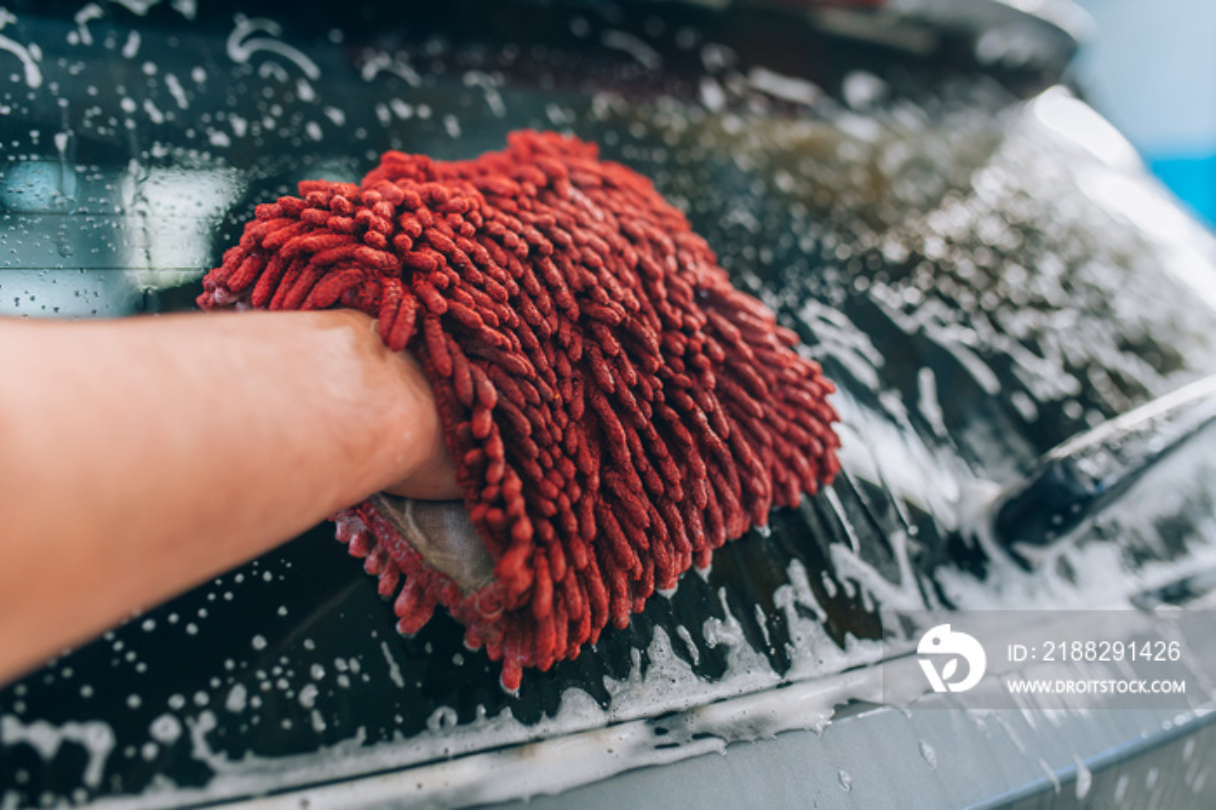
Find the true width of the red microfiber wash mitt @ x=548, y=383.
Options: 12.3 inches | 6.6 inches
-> 6.6 inches
